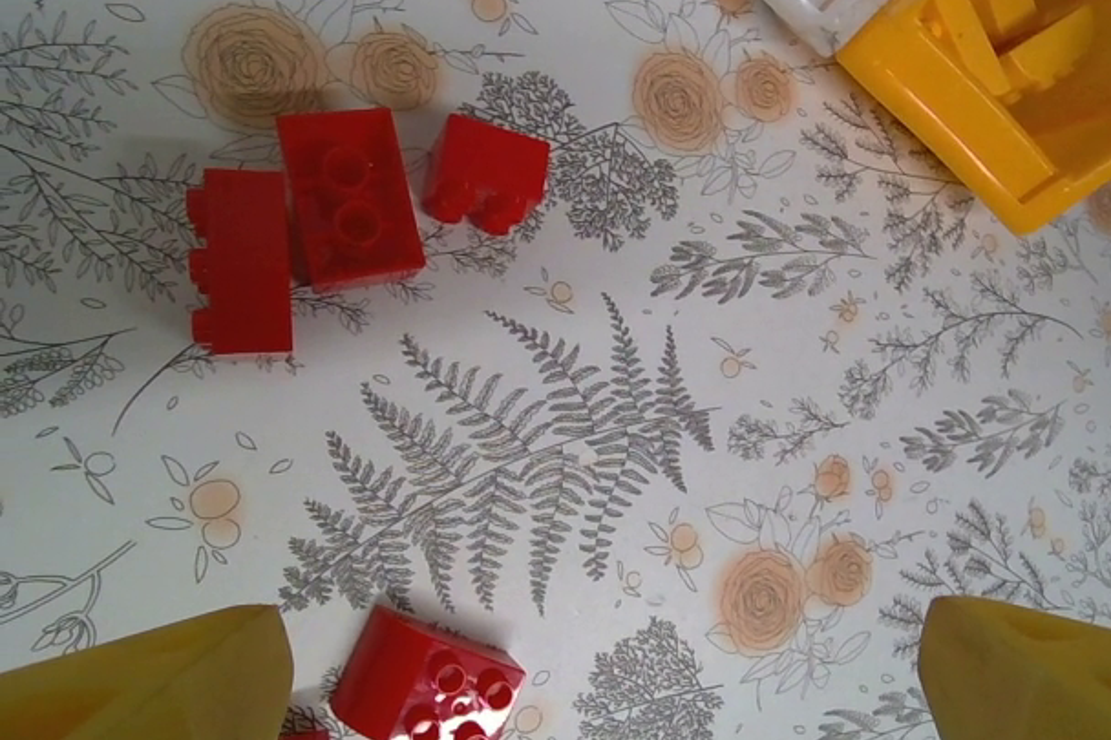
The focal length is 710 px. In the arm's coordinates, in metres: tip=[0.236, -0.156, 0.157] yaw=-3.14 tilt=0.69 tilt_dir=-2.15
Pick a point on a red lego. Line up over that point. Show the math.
Red lego: pixel (428, 691)
Spot straight below the gripper: (415, 527)
Error right in the picture: about 0.002 m
Error up in the picture: about -0.045 m
Picture right, in the arm's axes = (cos(yaw), sin(yaw)) = (cos(-3.14), sin(-3.14)) = (-1.000, -0.002)
Picture up, in the arm's axes = (-sin(yaw), cos(yaw)) = (0.002, -1.000)
Move = error right * picture right + error up * picture up = 0.002 * (-1.000, -0.002) + (-0.045) * (0.002, -1.000) = (-0.002, 0.045) m
New position = tip + move = (0.236, -0.156) + (-0.002, 0.045) = (0.234, -0.111) m
Length of the move = sqrt((-0.002)^2 + 0.045^2) = 0.045 m
Lined up to begin with (within 0.02 m)? 0.045 >= 0.02, so no
